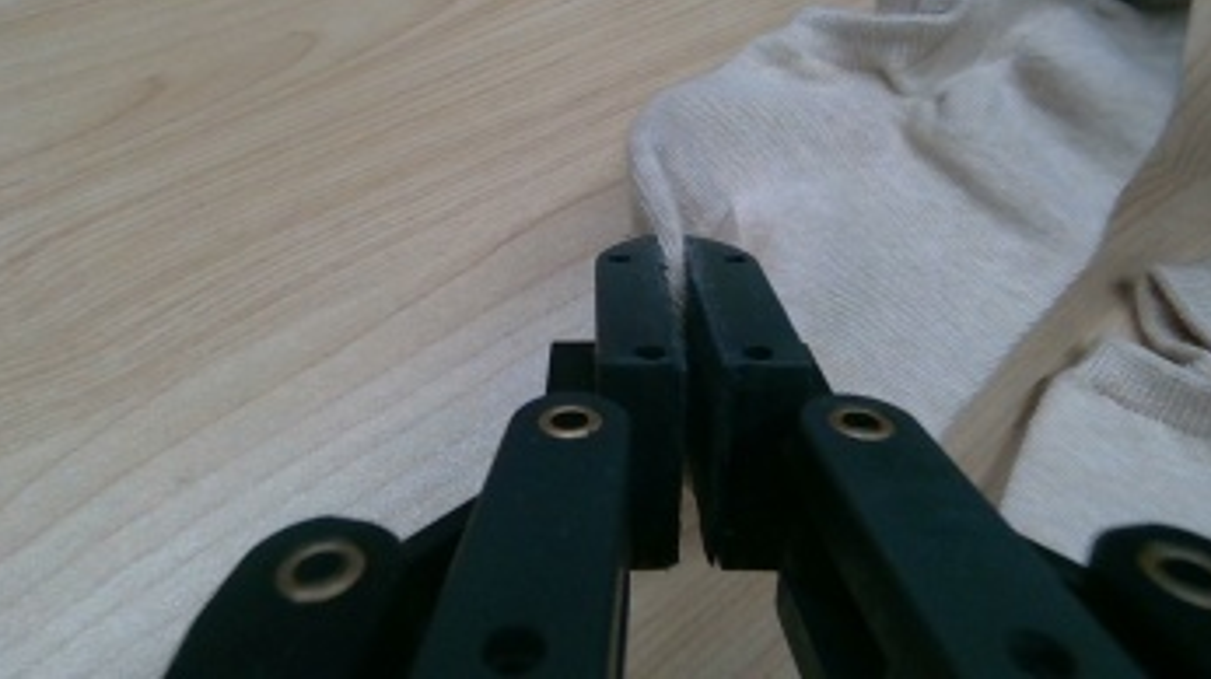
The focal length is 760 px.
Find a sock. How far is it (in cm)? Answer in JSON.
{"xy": [911, 145], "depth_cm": 15.6}
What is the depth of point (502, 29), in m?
0.229
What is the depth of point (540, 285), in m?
0.172
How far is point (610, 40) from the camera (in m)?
0.229
